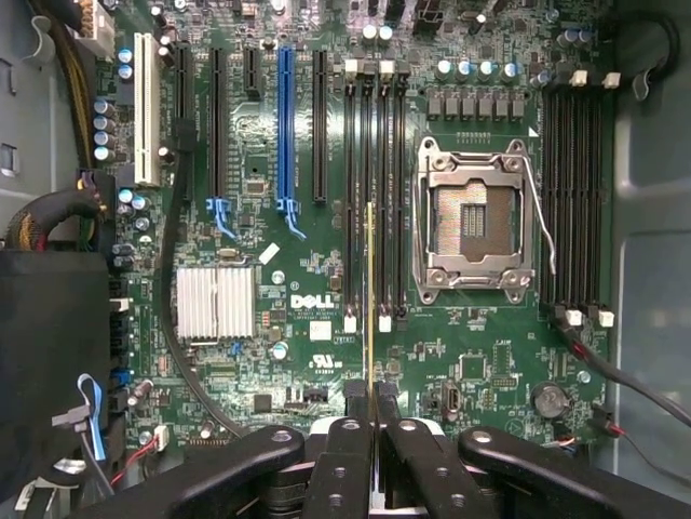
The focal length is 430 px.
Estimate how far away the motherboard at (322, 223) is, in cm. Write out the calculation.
Real size ≈ 30.9 cm
Edges: (117, 223), (610, 223)
Apparent size = 610 - 117 = 493 px
Depth = focal length * real size / apparent size = 430 * 30.9 / 493 = 27.0 cm
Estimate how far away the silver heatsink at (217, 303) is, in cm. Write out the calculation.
Real size ≈ 4.5 cm
Edges: (177, 303), (253, 303)
Apparent size = 253 - 177 = 76 px
Depth = focal length * real size / apparent size = 430 * 4.5 / 76 = 25.5 cm
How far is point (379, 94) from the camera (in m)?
0.257
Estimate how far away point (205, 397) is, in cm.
25.3
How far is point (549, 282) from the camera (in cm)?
26.6
